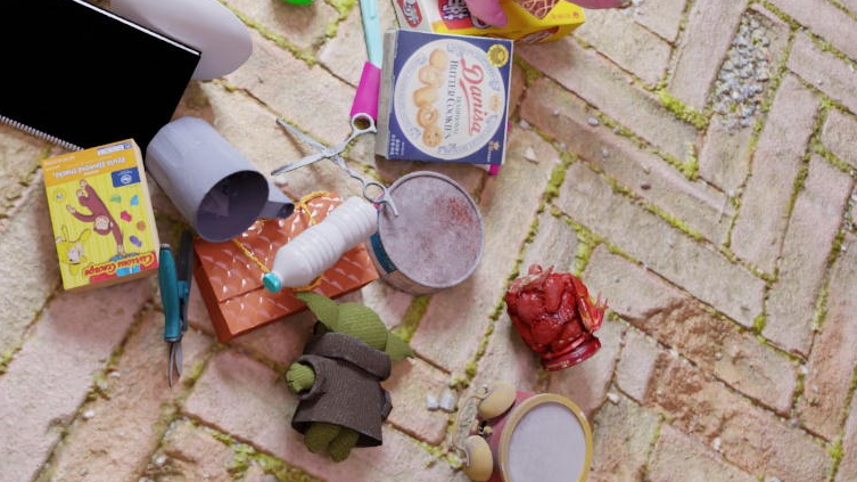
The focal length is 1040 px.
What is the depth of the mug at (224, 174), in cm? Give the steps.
Edge pixels: (171, 120), (275, 218)
True size ≈ 14.1 cm
Size in pixels = √((275 − 171)² + (218 − 120)²) = 143 px
Depth = focal length × true size / size in pixels = 1040 × 14.1 / 143 = 102.5 cm
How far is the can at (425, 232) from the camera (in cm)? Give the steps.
Edge pixels: (425, 170), (425, 295)
True size ≈ 13.6 cm
Size in pixels = 295 − 170 = 125 px
Depth = focal length × true size / size in pixels = 1040 × 13.6 / 125 = 113.2 cm
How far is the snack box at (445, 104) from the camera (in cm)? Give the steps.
Edge pixels: (380, 97), (509, 97)
True size ≈ 14.5 cm
Size in pixels = 509 − 380 = 129 px
Depth = focal length × true size / size in pixels = 1040 × 14.5 / 129 = 116.9 cm
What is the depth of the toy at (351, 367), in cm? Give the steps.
Edge pixels: (336, 301), (337, 462)
True size ≈ 16.0 cm
Size in pixels = √((337 − 336)² + (462 − 301)²) = 161 px
Depth = focal length × true size / size in pixels = 1040 × 16.0 / 161 = 103.4 cm
